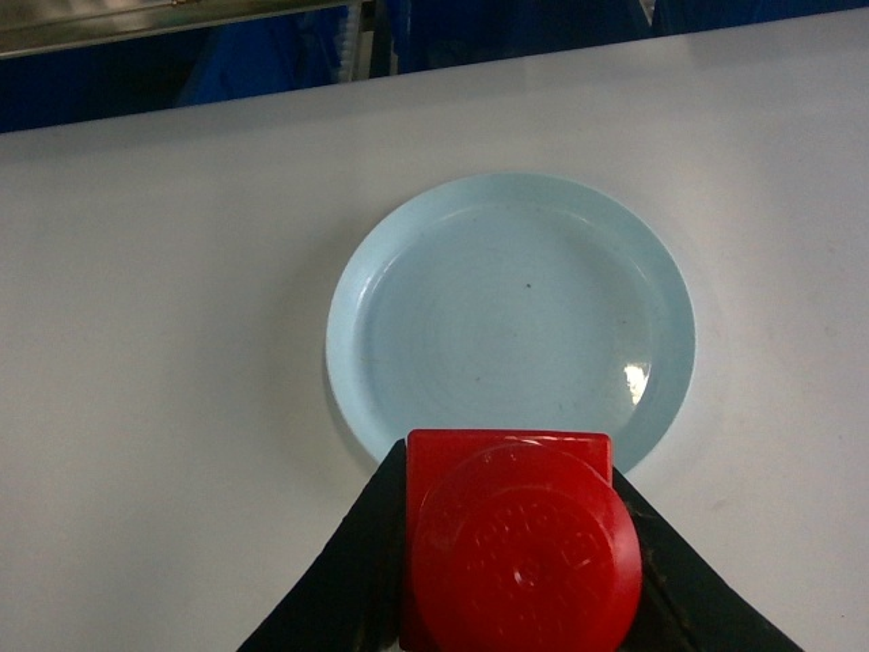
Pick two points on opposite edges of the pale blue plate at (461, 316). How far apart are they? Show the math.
Actual size ≈ 18.5 cm
Edge pixels: (330, 311), (692, 327)
Size in pixels = sqrt((692 - 330)^2 + (327 - 311)^2) = 362 px
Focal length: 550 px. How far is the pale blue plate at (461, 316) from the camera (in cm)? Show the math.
Depth = focal length * actual size / size in pixels = 550 * 18.5 / 362 = 28.1 cm
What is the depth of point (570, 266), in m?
0.30
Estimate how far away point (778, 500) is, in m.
0.24
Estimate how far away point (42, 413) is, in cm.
30.5
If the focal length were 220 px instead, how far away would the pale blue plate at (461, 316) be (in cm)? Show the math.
Depth = focal length * actual size / size in pixels = 220 * 18.5 / 362 = 11.2 cm
